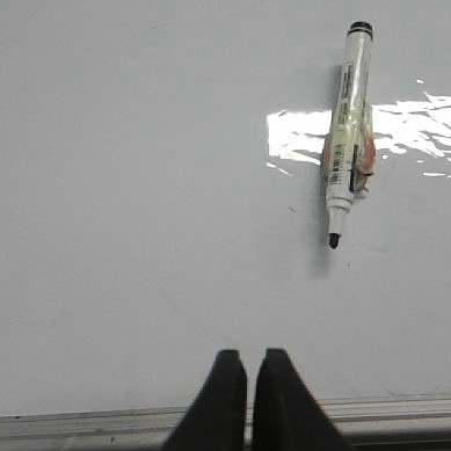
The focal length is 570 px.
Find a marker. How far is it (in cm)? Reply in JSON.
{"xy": [347, 123], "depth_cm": 30.5}
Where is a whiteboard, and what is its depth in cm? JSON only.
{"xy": [102, 219], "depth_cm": 31.5}
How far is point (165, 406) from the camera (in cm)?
28.8
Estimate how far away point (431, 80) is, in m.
0.345
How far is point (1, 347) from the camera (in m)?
0.293
